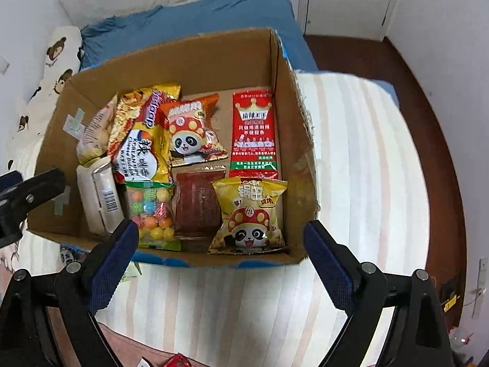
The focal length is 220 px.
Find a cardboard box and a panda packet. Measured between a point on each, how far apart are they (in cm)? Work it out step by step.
Cardboard box: at (236, 59), depth: about 26.8 cm
Panda packet: at (193, 140), depth: about 26.9 cm
Gap in the image plane: about 12.3 cm
Depth gap = 26.9 - 26.8 = 0.1 cm
Straight-line distance = sqrt(gap in the image plane^2 + depth gap^2) = sqrt(12.3^2 + 0.1^2) = 12.3 cm
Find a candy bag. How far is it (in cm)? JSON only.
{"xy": [91, 147], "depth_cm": 27.0}
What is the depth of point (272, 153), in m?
0.27
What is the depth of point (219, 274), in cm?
23.6
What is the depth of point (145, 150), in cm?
27.6
